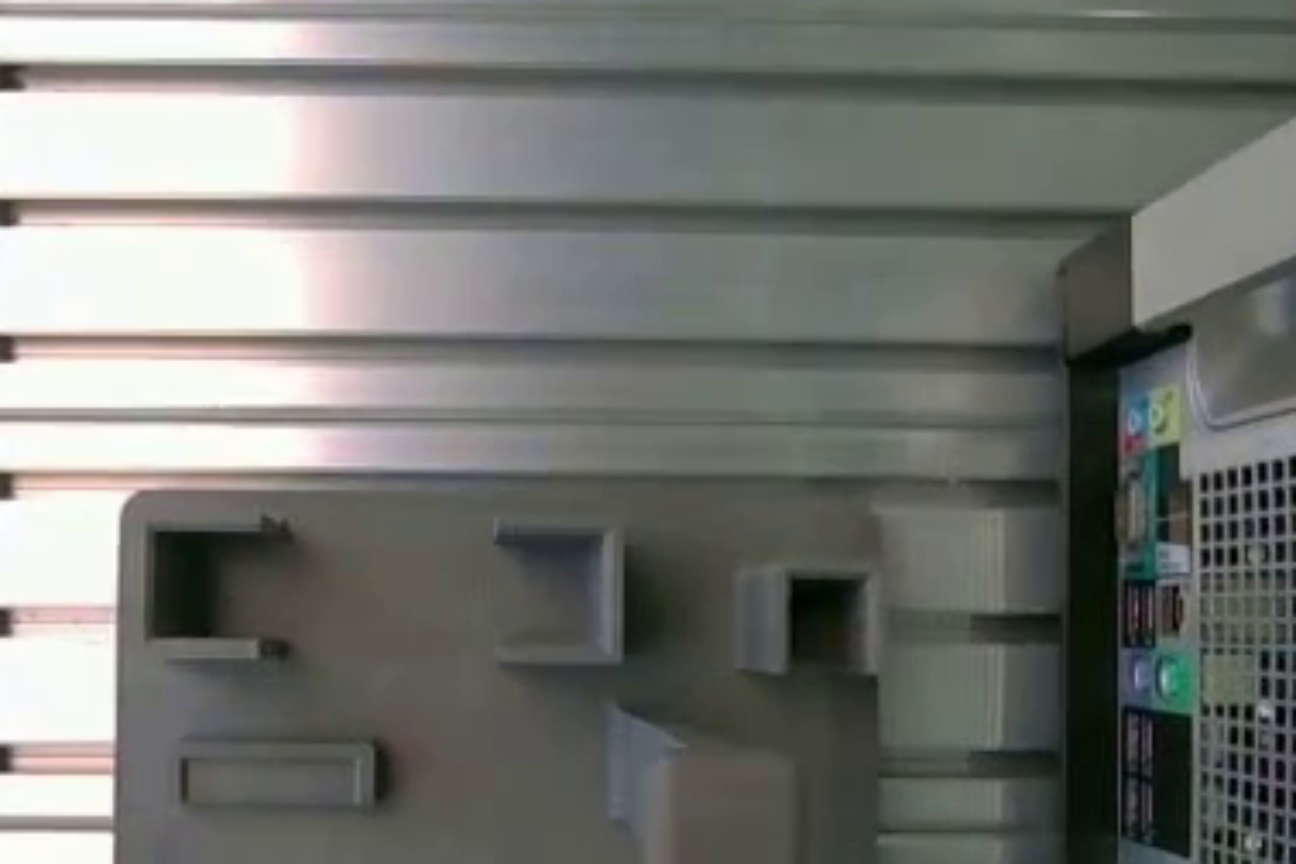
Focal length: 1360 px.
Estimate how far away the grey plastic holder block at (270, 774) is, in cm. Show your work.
Physical size ≈ 5.6 cm
Endpoints: (176, 774), (375, 774)
Size in the image = 375 − 176 = 199 px
Depth = focal length × physical size / size in the image = 1360 × 5.6 / 199 = 38.3 cm
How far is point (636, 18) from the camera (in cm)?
39.5
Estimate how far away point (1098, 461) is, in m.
0.378
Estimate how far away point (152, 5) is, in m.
0.394
